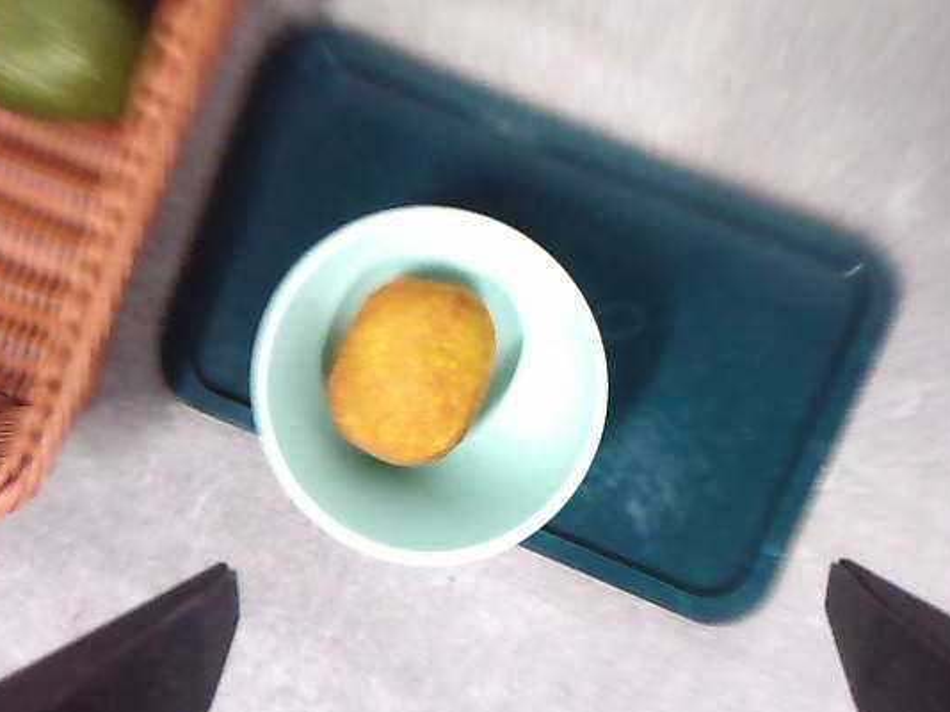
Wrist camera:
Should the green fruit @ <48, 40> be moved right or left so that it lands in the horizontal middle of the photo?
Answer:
Right
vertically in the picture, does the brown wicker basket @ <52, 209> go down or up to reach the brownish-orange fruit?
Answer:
Down
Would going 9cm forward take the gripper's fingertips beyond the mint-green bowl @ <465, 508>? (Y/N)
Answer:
N
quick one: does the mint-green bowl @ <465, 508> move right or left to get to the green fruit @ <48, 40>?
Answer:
Left
